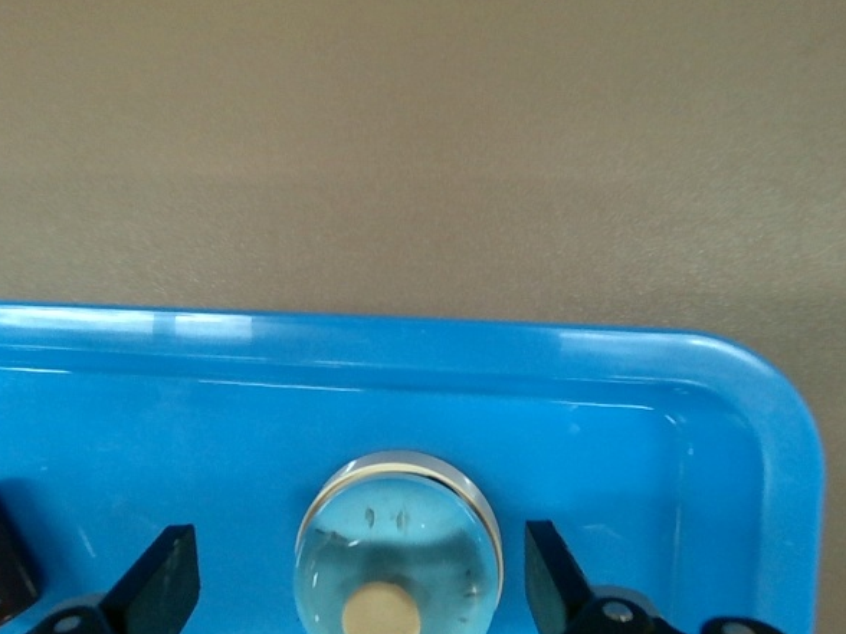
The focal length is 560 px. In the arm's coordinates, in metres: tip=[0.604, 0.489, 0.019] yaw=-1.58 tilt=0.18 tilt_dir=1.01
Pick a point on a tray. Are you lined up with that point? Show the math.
Tray: at (114, 424)
Where the gripper would land: (360, 532)
Gap right in the image ≈ -0.089 m
Gap up in the image ≈ 0.028 m
Image right, in the arm's axes = (cos(yaw), sin(yaw)) = (cos(-1.58), sin(-1.58)) = (-0.009, -1.000)
Image up, in the arm's axes = (-sin(yaw), cos(yaw)) = (1.000, -0.009)
Move = gap right × image right + gap up × image up = -0.089 × (-0.009, -1.000) + 0.028 × (1.000, -0.009) = (0.029, 0.089) m
New position = tip + move = (0.604, 0.489) + (0.029, 0.089) = (0.633, 0.578) m
Length of the move = √(0.029² + 0.089²) = 0.094 m
Lined up (within 0.02 m)? 0.094 ≥ 0.02, so no
